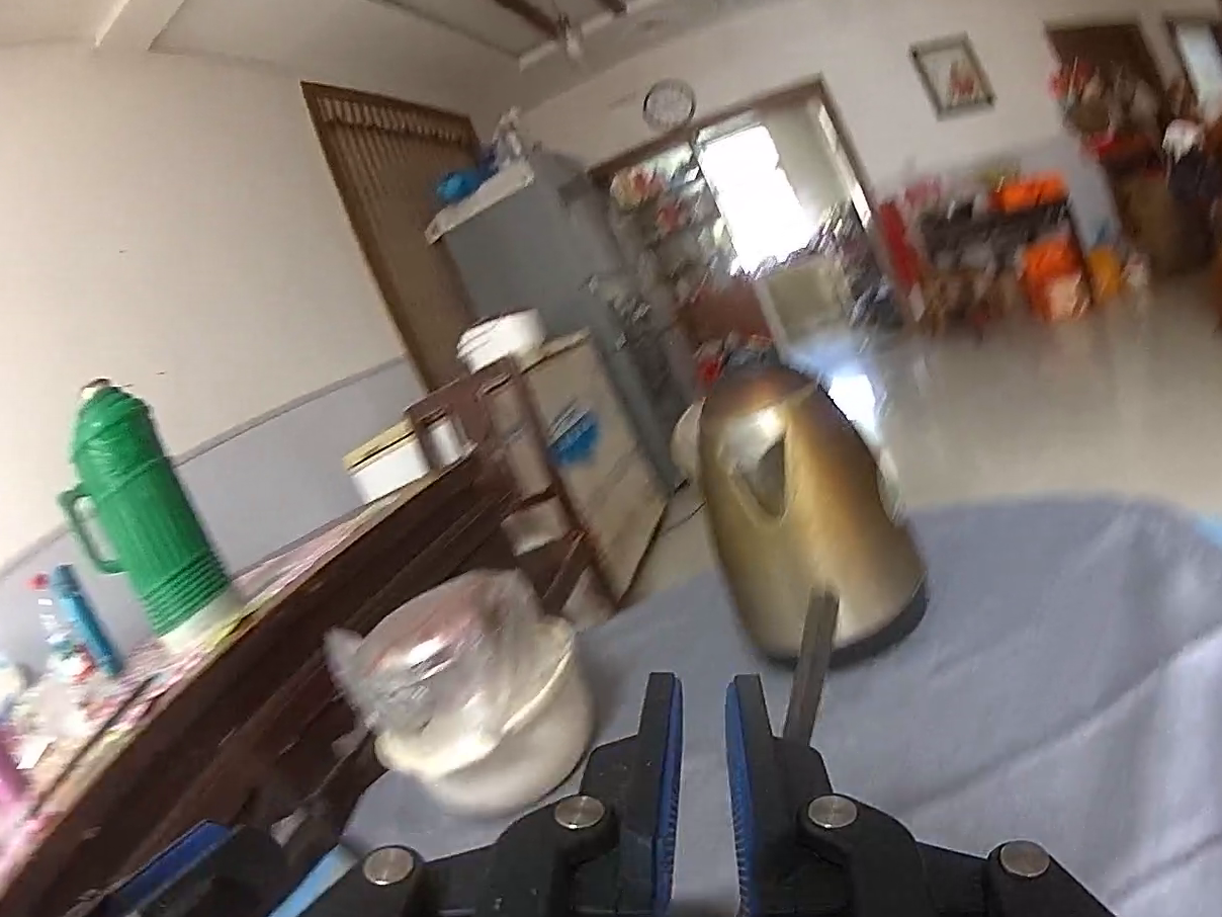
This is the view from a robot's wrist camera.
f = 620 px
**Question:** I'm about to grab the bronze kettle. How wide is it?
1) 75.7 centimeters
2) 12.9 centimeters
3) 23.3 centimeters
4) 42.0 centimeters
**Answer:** 2

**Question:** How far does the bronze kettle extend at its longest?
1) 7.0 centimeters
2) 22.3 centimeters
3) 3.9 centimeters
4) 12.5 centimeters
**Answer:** 2

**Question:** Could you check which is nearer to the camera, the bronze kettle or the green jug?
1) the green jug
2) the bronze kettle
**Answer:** 2

